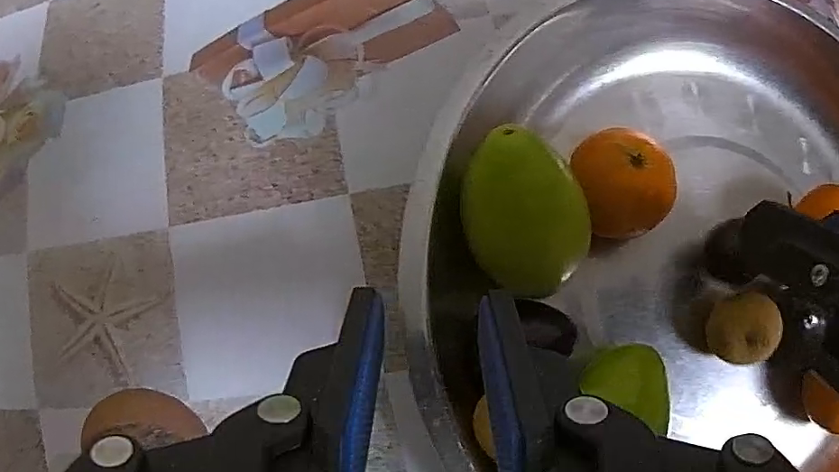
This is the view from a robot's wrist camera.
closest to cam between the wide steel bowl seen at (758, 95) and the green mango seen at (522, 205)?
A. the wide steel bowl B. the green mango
B.
